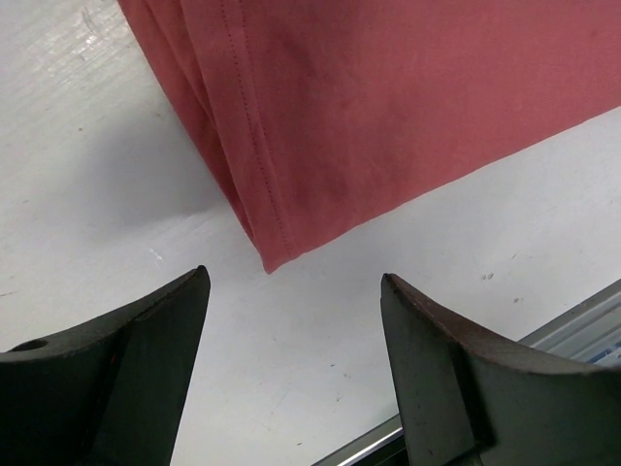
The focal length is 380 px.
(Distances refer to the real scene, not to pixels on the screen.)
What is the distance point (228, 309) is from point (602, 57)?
233 mm

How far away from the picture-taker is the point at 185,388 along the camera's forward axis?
125mm

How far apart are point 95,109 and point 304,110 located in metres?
0.083

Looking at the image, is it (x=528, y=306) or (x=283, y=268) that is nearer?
(x=283, y=268)

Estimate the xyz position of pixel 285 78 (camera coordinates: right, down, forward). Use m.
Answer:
(-0.009, -0.064, 0.154)

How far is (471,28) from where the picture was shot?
16.6 centimetres

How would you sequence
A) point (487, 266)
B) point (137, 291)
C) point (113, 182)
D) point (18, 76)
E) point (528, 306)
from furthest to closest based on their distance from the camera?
point (528, 306), point (487, 266), point (137, 291), point (113, 182), point (18, 76)

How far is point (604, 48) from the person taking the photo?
187mm

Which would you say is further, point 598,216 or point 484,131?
point 598,216

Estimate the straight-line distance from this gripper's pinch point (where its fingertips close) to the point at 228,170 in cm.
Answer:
5.8

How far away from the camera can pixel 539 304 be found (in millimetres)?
279

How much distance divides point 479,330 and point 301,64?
0.391 ft

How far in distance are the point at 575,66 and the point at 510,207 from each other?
0.079 metres

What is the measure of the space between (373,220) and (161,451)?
144 millimetres

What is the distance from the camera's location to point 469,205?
0.218 meters

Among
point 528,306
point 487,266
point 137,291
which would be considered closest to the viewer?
point 137,291

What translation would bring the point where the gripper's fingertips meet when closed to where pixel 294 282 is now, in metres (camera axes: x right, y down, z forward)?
(-0.002, 0.008, 0.062)

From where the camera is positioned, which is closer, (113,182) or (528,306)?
(113,182)

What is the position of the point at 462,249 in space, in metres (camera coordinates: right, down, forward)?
(0.094, 0.009, 0.233)

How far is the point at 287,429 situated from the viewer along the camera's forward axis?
272 mm

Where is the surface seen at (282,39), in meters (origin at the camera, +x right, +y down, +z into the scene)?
(-0.010, -0.076, 0.146)

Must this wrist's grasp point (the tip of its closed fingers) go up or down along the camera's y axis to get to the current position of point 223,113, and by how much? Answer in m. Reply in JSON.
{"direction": "up", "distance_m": 0.067}

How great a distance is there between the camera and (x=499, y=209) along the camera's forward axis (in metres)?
0.226

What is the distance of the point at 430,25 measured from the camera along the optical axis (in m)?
0.158

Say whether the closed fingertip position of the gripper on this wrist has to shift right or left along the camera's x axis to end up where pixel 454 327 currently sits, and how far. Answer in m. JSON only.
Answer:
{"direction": "right", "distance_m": 0.041}

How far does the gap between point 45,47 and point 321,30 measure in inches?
3.97

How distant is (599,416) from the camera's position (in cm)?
4.3
